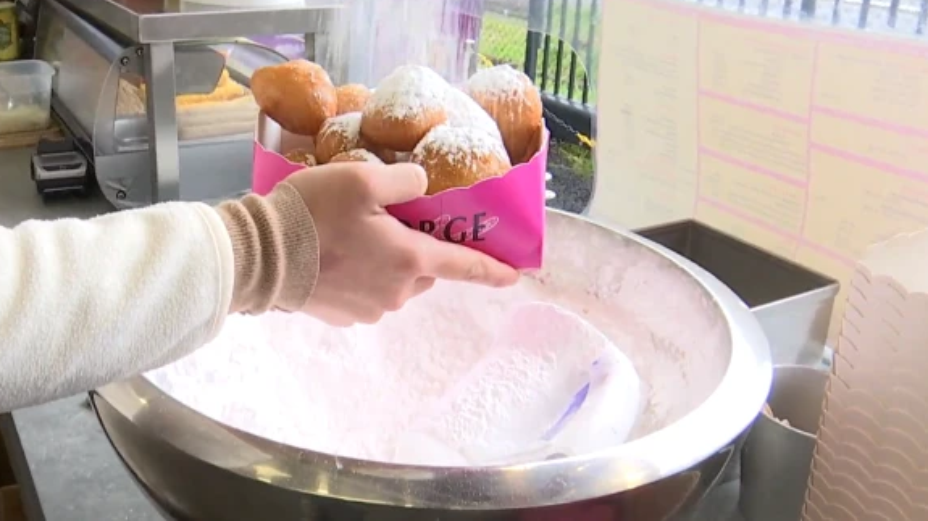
- How much farther into the scene does the sugar-dusted doughnut @ (459, 157) lie than the bowl rim @ (486, 479)? Reply in plain English.
- Depth difference is 11.9 cm.
- 40 cm — is the pink cardboard container @ (449, 210) closer than that to the camera?
- no
- Distance of the metal tray @ (760, 287) from camera < 260 cm?
- yes
- Find the distance between the pink cardboard container @ (449, 210) and the metal tray @ (760, 287). Reply in plain English.
- Best guess: 43.2 cm.
- What's the distance from my viewpoint to the spot at (70, 352)? Reply in plain English.
- Roughly 74.4 cm from the viewpoint.
